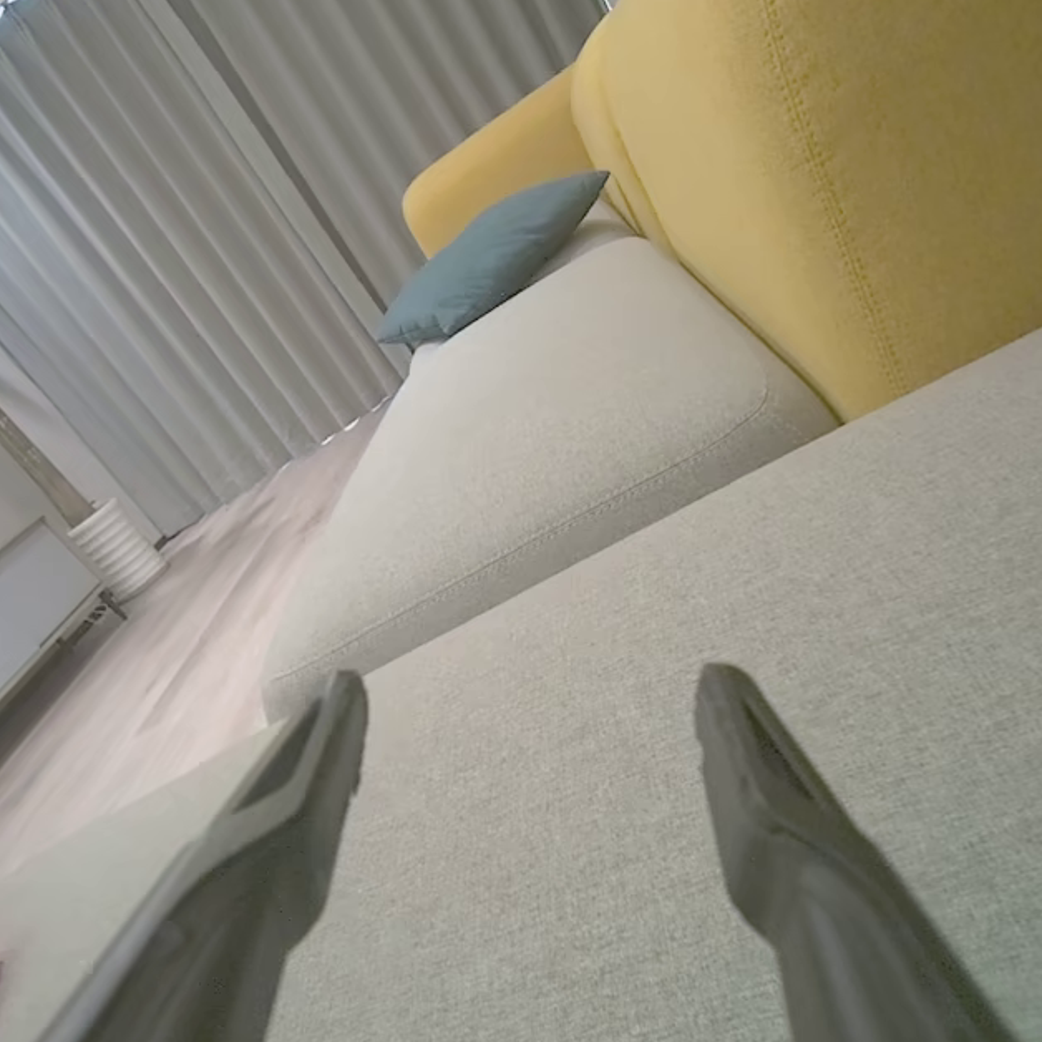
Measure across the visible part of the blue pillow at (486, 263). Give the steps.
Real size ~ 50.7 cm
Opposite edges: (402, 342), (585, 173)
Size in pixels = sqrt((585 - 402)**2 + (342 - 173)**2) = 249 px
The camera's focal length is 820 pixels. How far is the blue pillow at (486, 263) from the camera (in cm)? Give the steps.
Distance from the camera = focal length * real size / size in pixels = 820 * 50.7 / 249 = 167.0 cm
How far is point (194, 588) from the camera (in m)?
2.95
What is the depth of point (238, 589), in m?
2.57
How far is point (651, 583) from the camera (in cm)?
39.9
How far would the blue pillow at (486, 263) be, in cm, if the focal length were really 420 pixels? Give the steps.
Distance from the camera = focal length * real size / size in pixels = 420 * 50.7 / 249 = 85.5 cm
